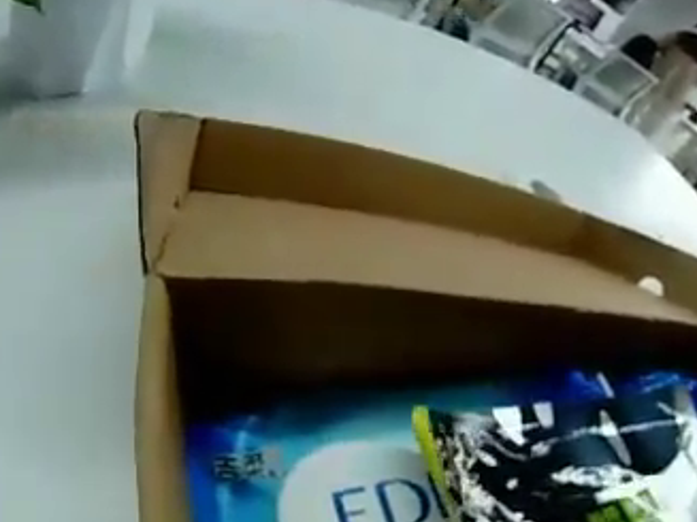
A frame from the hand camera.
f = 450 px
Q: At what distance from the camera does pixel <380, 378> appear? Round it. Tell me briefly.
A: I'd estimate 0.15 metres.
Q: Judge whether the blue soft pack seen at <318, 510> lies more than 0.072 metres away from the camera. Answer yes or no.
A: yes
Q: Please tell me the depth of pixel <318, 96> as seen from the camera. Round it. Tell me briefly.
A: About 0.42 metres.
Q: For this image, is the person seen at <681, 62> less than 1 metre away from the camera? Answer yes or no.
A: no
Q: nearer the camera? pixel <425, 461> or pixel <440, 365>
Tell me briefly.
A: Pixel <425, 461> is nearer the lens.
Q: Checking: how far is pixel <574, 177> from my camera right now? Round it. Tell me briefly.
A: Somewhere near 0.51 metres.
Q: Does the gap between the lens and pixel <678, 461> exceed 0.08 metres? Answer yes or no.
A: yes
